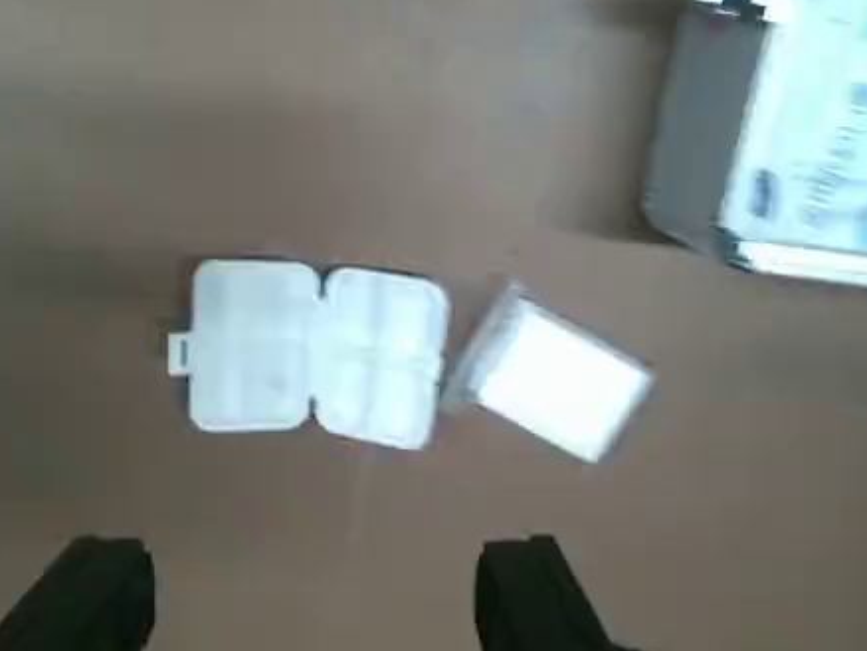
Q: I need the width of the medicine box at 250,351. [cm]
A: 10.4 cm
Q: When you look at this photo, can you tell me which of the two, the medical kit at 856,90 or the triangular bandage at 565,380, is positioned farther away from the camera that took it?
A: the triangular bandage
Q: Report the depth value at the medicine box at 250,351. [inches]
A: 19.0 in
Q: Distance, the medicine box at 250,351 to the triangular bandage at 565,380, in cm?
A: 20.2 cm
